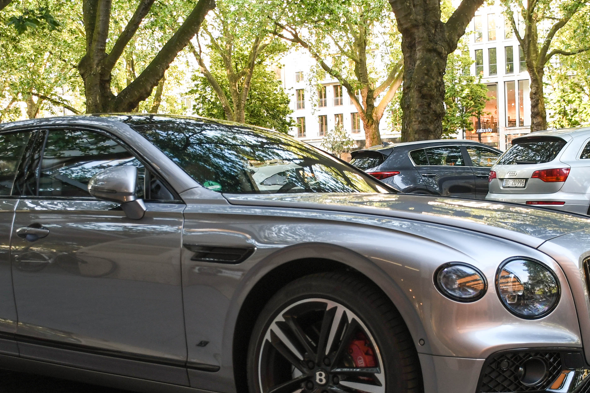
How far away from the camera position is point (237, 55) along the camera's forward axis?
48.8 metres

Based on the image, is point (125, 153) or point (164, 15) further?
point (164, 15)

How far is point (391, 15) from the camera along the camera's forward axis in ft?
144

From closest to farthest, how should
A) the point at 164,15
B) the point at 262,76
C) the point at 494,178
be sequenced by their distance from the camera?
the point at 494,178 → the point at 164,15 → the point at 262,76

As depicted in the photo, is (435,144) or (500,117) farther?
(500,117)

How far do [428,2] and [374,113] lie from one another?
27504 mm

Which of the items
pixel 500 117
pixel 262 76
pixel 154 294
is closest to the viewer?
pixel 154 294

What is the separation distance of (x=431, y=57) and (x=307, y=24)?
970 inches

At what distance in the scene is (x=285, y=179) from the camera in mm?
4944

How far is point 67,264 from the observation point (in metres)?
4.80

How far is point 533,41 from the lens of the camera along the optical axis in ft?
137

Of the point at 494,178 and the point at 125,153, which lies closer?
the point at 125,153

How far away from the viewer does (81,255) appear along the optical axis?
4753 mm

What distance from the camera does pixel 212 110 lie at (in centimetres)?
5326

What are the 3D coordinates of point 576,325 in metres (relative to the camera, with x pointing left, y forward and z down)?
(-1.07, 3.76, 0.49)

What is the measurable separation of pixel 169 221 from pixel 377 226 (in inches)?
41.7

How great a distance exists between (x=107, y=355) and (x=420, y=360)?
5.51 feet

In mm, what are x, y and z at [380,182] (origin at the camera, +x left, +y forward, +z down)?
(-481, 5582, -80)

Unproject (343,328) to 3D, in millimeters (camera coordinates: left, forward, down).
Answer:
(-190, 3842, 515)

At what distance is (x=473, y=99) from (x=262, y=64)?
1390 centimetres

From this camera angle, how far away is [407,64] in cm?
1909

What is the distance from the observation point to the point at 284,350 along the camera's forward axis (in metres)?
3.99

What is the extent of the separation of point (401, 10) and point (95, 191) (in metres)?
15.0
